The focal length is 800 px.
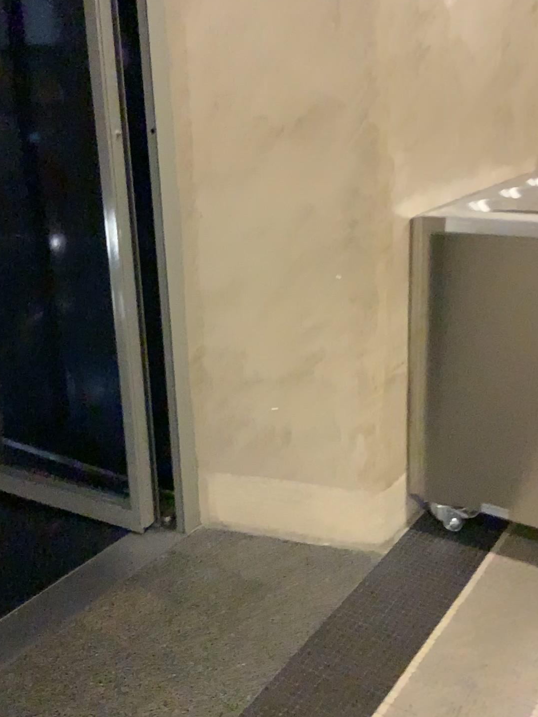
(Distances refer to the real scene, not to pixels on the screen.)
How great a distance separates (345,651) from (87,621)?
27.4 inches

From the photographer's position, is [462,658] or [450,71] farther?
[450,71]

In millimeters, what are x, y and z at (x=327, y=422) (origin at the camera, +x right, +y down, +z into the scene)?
(174, 191, 2389)

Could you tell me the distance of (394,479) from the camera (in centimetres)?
242

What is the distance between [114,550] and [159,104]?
135 centimetres

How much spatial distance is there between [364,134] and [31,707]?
1.62m

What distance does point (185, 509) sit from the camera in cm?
265

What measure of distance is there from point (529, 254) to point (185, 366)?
3.46ft

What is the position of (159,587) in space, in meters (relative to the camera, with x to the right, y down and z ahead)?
(-0.31, 0.65, 2.32)

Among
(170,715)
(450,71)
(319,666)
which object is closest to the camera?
(170,715)

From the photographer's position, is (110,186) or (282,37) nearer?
(282,37)

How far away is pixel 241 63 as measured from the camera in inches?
82.8

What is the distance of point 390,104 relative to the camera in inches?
80.7

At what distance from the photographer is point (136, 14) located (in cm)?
213

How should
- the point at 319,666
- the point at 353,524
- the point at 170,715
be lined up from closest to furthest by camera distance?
1. the point at 170,715
2. the point at 319,666
3. the point at 353,524

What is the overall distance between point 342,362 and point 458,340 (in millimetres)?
339

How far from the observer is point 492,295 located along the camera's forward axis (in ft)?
7.20

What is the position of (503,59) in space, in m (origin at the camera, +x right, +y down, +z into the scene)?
(0.80, -1.01, 2.66)

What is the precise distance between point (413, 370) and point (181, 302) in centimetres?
71

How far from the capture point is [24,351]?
9.13 feet

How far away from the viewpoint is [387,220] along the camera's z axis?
2142 mm

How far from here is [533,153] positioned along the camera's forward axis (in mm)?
3093
